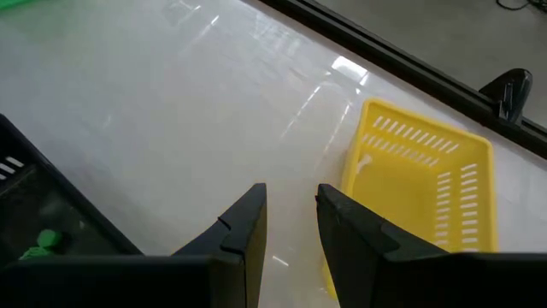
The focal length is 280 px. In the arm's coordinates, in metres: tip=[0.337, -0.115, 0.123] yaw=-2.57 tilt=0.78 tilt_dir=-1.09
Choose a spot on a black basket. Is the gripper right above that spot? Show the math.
Black basket: at (44, 204)
Spot straight below the gripper: (270, 237)
Offset right in the picture ≈ -0.175 m
Offset up in the picture ≈ 0.020 m
Picture right, in the arm's axes = (cos(yaw), sin(yaw)) = (cos(-2.57), sin(-2.57)) = (-0.841, -0.541)
Picture up, in the arm's axes = (-sin(yaw), cos(yaw)) = (0.541, -0.841)
Move = offset right × picture right + offset up × picture up = -0.175 × (-0.841, -0.541) + 0.020 × (0.541, -0.841) = (0.158, 0.078) m
New position = tip + move = (0.337, -0.115) + (0.158, 0.078) = (0.495, -0.037) m
Distance to move = √(0.158² + 0.078²) = 0.176 m
Lined up (within 0.02 m)? 0.176 ≥ 0.02, so no
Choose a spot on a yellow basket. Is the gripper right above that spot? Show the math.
Yellow basket: at (419, 169)
Spot straight below the gripper: (270, 237)
Offset right in the picture ≈ 0.142 m
Offset up in the picture ≈ 0.064 m
Picture right, in the arm's axes = (cos(yaw), sin(yaw)) = (cos(-2.57), sin(-2.57)) = (-0.841, -0.541)
Picture up, in the arm's axes = (-sin(yaw), cos(yaw)) = (0.541, -0.841)
Move = offset right × picture right + offset up × picture up = 0.142 × (-0.841, -0.541) + 0.064 × (0.541, -0.841) = (-0.085, -0.131) m
New position = tip + move = (0.337, -0.115) + (-0.085, -0.131) = (0.252, -0.246) m
Distance to move = √((-0.085)² + (-0.131)²) = 0.156 m
Lined up (within 0.02 m)? 0.156 ≥ 0.02, so no
